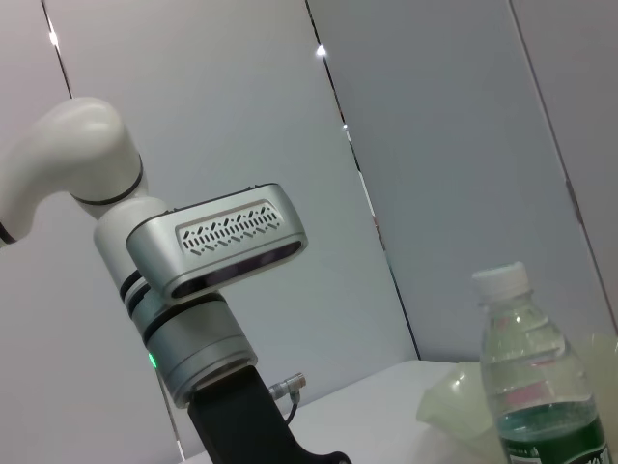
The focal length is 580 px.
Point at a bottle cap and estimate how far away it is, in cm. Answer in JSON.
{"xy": [505, 282], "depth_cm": 34.9}
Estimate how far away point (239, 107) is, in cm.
93.1
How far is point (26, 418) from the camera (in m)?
0.761
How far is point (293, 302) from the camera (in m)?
0.920
